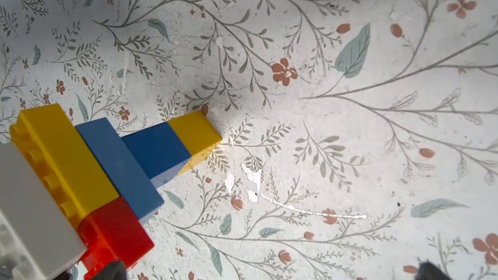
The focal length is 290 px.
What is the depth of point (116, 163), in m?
0.170
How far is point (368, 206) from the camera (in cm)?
20.2
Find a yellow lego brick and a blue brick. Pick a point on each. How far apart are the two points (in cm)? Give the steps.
Yellow lego brick: at (47, 140), depth ≈ 15.1 cm
Blue brick: at (128, 177), depth ≈ 17.0 cm
Gap in the image plane ≈ 3.9 cm
Depth gap = 17.0 − 15.1 = 1.9 cm
Straight-line distance = √(gap in the image plane² + depth gap²) = √(3.9² + 1.9²) = 4.3 cm
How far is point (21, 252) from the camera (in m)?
0.126
